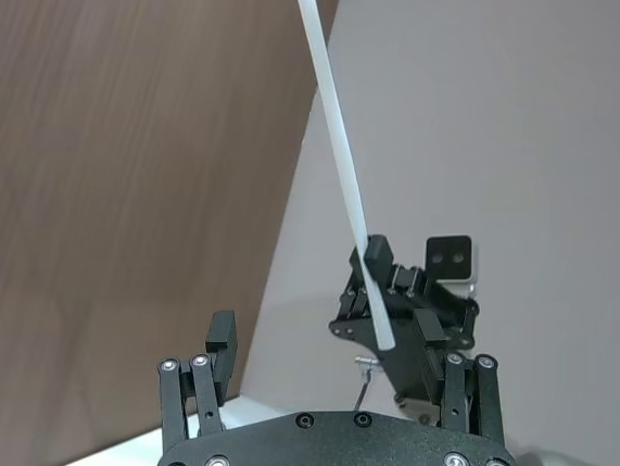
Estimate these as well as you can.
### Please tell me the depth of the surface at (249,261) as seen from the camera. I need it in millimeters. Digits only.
722

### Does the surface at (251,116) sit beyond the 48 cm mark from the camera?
Yep

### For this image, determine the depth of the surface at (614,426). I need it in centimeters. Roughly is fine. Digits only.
48

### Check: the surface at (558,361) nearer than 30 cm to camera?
Nope

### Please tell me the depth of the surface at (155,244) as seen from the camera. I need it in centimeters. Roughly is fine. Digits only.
52

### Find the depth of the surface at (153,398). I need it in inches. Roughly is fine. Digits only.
23

